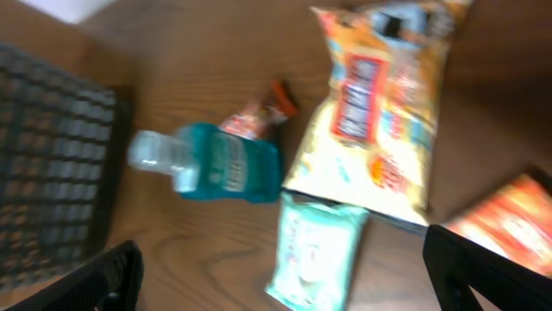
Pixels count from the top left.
which direction does the snack bag at (x=321, y=229) need to be dragged to reach the translucent blue plastic bottle, right or left?
left

Is 18 cm forward too far, in the sense that the gripper's fingertips would go past the snack bag at (x=321, y=229)? Answer yes or no.
Yes

Tell me if the translucent blue plastic bottle is up or down from the snack bag at (x=321, y=229) in this photo.
up

